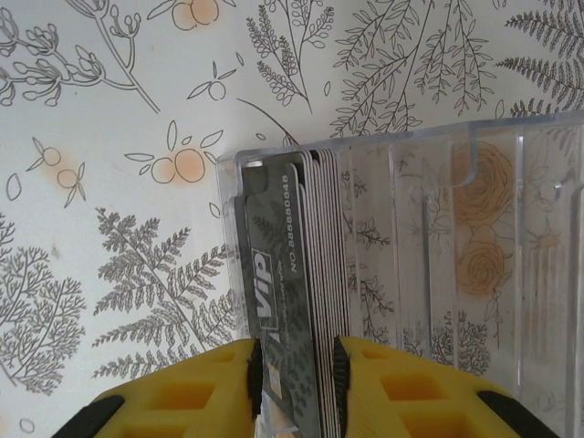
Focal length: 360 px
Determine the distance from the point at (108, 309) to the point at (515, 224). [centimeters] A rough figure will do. 19 centimeters
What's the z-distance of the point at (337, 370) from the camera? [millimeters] 89 millimeters
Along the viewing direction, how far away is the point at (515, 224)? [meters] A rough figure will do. 0.17 meters
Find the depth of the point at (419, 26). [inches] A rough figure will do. 6 inches
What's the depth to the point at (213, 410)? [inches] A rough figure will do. 2 inches
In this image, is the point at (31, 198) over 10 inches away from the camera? No
